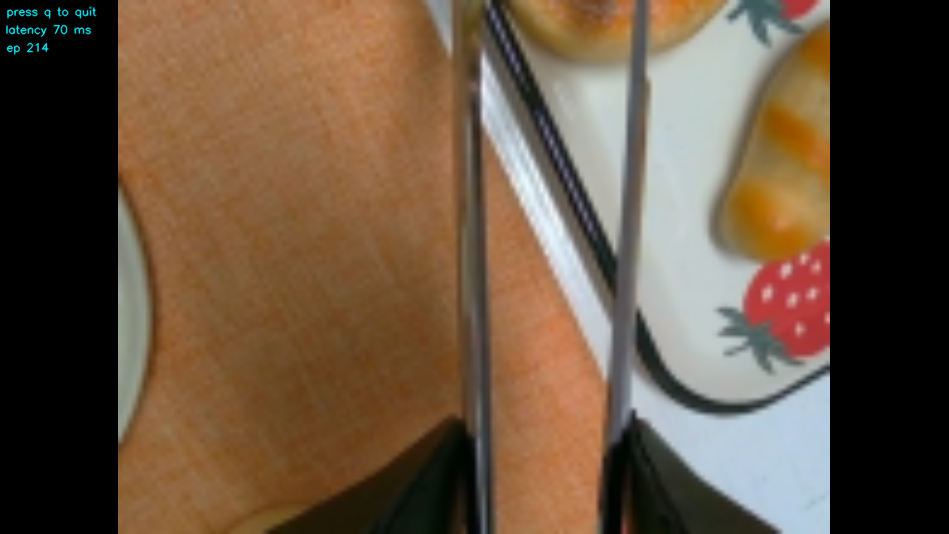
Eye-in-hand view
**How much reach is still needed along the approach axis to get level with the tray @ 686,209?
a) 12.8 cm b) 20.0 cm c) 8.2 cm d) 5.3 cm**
a

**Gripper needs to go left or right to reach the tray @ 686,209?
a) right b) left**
a

